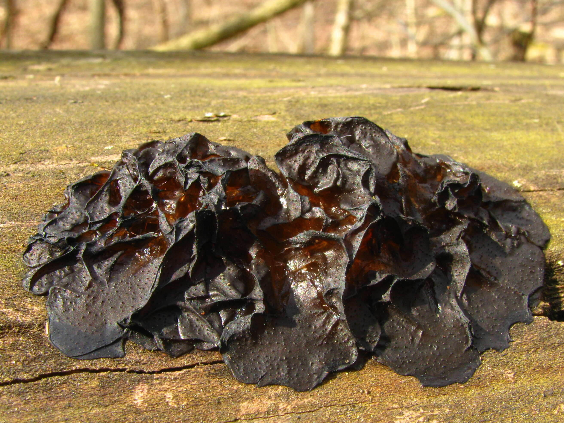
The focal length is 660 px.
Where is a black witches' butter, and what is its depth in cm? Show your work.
Pixel: (288, 255)
Edges: (24, 255), (541, 260)
Span in the image = sqrt((541 - 24)^2 + (260 - 255)^2) = 517 px
True span ≈ 9.8 cm
Depth = focal length * true span / span in the image = 660 * 9.8 / 517 = 12.5 cm
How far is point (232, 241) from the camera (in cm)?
12.4
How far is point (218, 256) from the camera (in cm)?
12.3
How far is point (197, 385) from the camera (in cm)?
12.0
